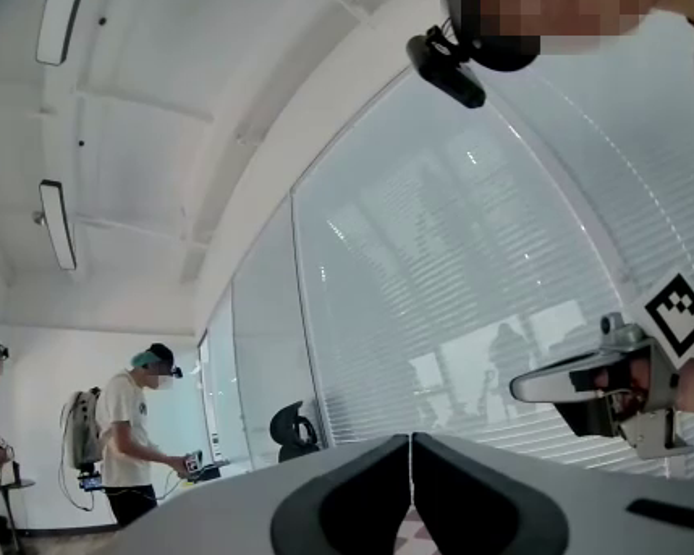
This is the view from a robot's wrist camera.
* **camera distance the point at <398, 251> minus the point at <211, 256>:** -2.6 metres.
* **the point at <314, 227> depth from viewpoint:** 1.2 metres.
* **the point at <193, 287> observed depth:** 4.1 metres.
